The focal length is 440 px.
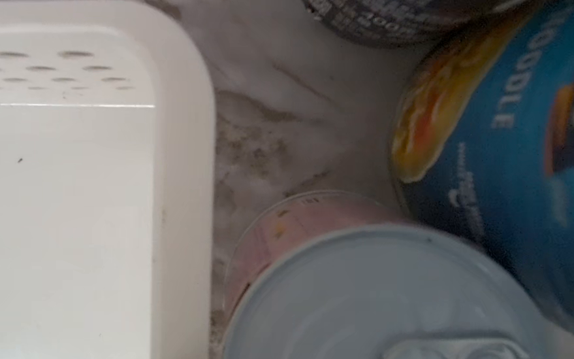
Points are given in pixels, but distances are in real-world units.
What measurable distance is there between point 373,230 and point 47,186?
116 mm

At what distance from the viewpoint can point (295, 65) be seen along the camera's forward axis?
159 millimetres

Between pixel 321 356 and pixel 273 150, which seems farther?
pixel 273 150

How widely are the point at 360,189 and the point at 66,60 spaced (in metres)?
0.11

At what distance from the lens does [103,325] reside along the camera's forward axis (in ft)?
0.51

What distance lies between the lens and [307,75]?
0.523 feet

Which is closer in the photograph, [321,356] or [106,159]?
[321,356]

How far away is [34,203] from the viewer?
14.9cm

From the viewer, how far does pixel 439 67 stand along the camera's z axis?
0.459ft

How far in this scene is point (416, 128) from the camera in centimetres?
14.0

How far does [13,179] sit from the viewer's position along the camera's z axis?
147mm

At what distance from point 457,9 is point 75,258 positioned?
0.453 ft

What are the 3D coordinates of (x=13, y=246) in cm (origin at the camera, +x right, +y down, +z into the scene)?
(-10.4, 2.4, 14.9)

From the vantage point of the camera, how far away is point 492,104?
0.351 feet

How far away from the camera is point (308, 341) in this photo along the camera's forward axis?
105 millimetres

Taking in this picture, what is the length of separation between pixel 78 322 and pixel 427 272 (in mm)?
123

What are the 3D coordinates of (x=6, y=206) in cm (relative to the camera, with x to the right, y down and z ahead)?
(-10.7, 1.0, 14.8)

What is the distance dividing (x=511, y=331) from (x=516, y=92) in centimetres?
4.8

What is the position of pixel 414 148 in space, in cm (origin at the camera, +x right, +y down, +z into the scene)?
(3.4, -0.8, 13.9)

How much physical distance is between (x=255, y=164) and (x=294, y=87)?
0.093 feet
